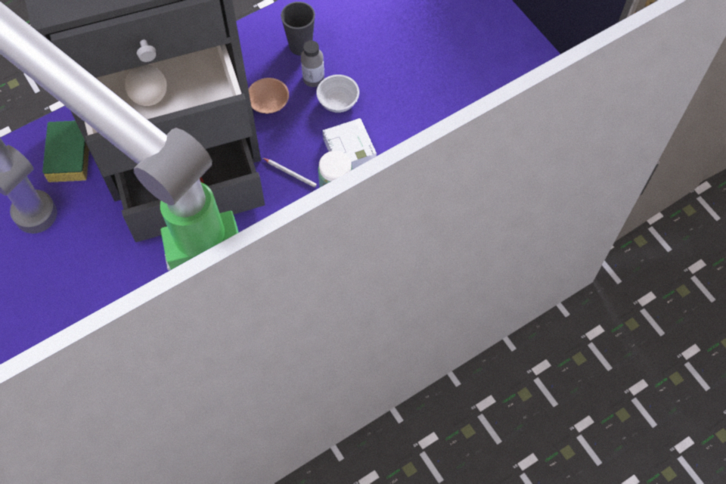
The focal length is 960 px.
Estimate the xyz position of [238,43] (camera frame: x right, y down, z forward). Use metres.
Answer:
(-0.198, -0.315, 1.526)

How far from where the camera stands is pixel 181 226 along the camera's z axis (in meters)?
1.136

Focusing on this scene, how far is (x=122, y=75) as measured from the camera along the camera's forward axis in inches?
63.78

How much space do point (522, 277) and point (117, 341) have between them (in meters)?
1.041

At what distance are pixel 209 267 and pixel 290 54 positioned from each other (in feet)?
2.978

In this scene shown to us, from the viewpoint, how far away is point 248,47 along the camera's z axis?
1.971 m

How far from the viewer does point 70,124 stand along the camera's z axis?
184.3cm

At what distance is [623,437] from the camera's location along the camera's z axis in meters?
2.245

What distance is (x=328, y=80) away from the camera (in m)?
1.902

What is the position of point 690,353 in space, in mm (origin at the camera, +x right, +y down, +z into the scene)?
(797, 271, 2336)

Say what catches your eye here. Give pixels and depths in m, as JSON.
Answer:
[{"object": "bottle", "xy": [312, 64], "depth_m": 1.863}, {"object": "sponge", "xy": [65, 153], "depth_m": 1.815}]

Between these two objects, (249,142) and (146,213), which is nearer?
(146,213)

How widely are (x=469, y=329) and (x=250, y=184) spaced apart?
64.7 cm

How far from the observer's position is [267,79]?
191.0 centimetres

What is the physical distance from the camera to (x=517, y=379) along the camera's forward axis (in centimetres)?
230.7

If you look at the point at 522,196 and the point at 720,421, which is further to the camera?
the point at 720,421

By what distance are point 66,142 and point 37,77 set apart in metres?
0.782

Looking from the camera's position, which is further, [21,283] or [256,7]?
[256,7]
